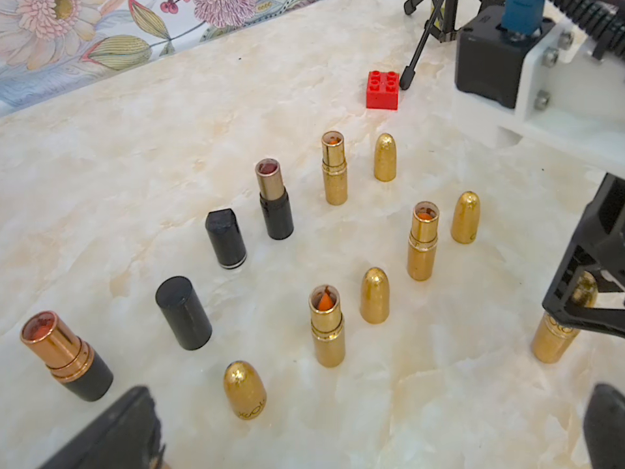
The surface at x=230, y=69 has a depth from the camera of 491 millimeters.
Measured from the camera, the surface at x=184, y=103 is 460 millimeters away.
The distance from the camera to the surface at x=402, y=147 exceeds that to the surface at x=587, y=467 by 159 millimeters.
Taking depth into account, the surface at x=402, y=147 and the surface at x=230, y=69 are 224 millimeters apart.
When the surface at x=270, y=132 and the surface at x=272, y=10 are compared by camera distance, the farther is the surface at x=272, y=10.
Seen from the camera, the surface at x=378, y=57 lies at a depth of 485 millimeters.
